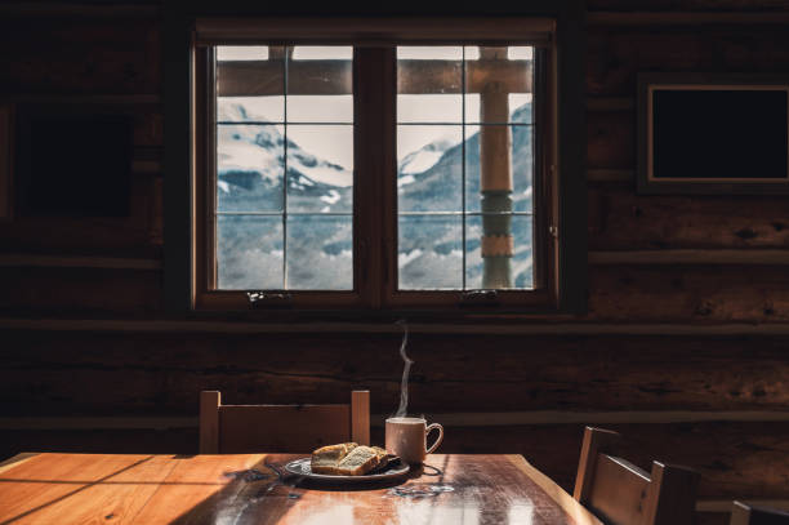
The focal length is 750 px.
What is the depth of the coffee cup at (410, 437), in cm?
177.8
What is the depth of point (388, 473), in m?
1.633
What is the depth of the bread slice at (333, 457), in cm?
166.5
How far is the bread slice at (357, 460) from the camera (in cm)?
164.6
